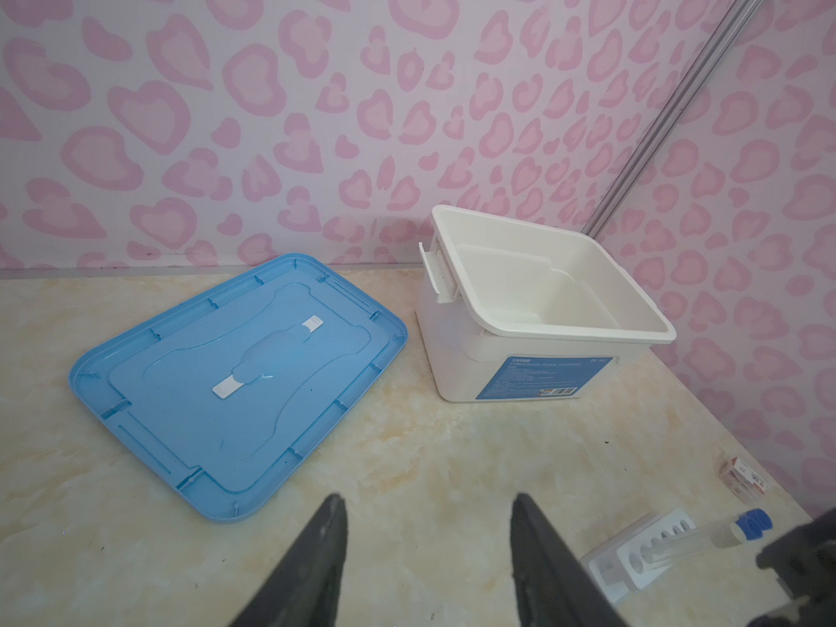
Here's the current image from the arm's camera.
<question>Do you think the blue lid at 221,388 is narrow enough for the gripper fingers if they open to 50 centimeters?</question>
<answer>Yes</answer>
<question>Holding the camera still, in which sideways direction must the blue lid be moved to be centred in the image?</question>
<answer>Right</answer>
<question>Would you say the blue lid is farther from the viewer than the white bin at 524,299, or closer to the viewer?</question>
<answer>Closer</answer>
<question>To get to the white bin at 524,299 in this view, which way must the blue lid slide, left or right?</question>
<answer>Right</answer>
